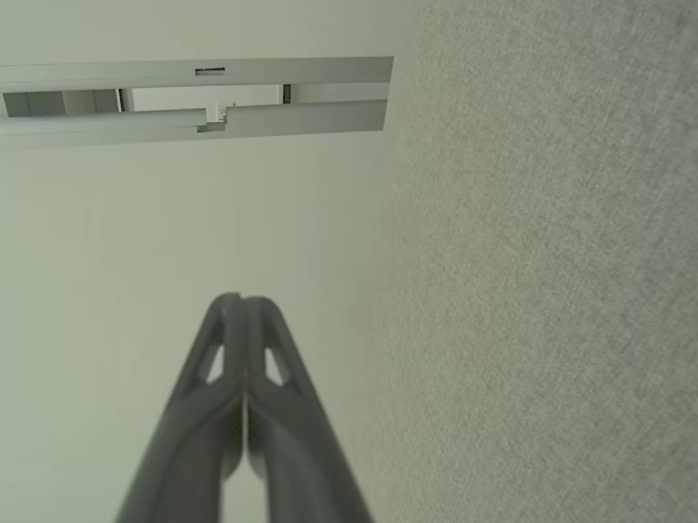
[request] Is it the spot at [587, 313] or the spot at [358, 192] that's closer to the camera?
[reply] spot at [587, 313]
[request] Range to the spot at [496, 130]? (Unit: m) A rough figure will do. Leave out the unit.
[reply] 0.26
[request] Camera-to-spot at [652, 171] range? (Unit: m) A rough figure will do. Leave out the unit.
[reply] 0.18
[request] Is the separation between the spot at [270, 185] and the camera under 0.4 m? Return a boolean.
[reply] false
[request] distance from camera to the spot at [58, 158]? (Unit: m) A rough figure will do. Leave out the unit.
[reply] 0.66
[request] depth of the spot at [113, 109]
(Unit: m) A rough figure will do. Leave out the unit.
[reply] 0.66
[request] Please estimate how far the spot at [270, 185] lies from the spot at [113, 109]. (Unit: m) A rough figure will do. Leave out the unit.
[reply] 0.23
